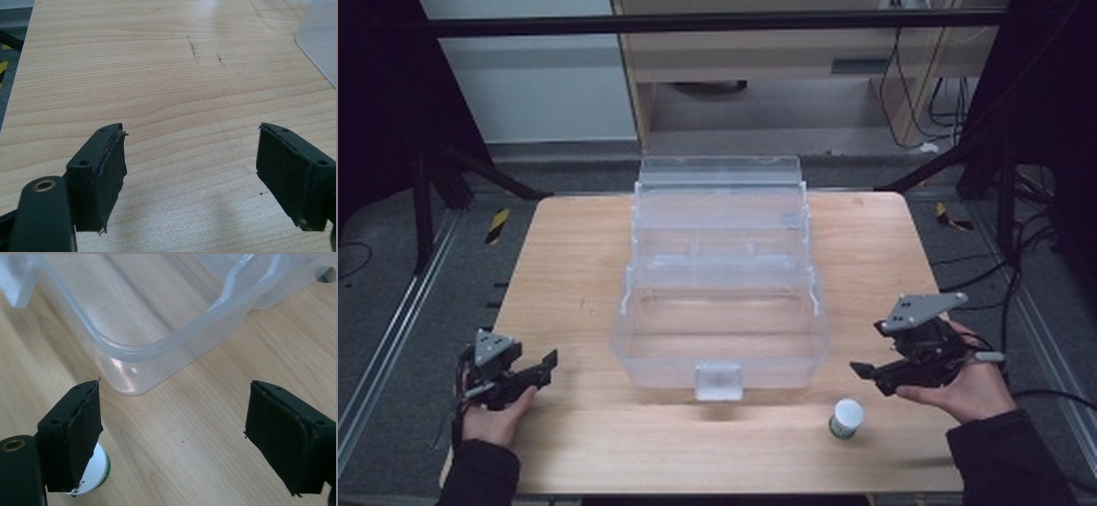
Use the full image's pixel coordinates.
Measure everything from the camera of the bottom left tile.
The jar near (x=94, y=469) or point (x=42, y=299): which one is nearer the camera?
jar near (x=94, y=469)
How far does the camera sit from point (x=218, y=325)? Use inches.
11.5
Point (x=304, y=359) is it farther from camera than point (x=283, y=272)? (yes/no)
yes
